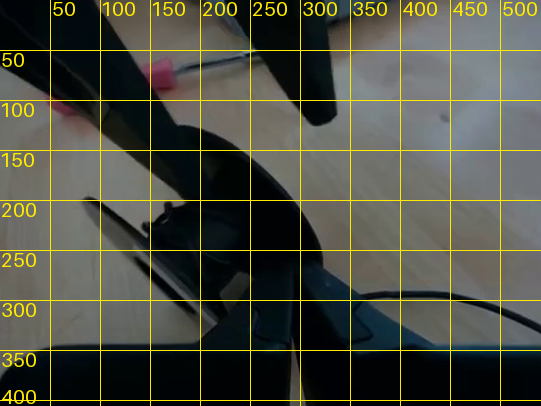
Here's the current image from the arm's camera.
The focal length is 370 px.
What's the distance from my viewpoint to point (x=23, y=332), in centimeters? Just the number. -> 14.3
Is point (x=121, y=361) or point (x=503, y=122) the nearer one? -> point (x=121, y=361)
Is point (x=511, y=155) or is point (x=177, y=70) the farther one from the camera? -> point (x=177, y=70)
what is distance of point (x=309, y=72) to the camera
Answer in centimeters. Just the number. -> 12.3
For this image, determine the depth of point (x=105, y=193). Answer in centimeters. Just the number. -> 19.1
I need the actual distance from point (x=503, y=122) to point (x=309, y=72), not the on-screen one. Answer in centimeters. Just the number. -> 11.1
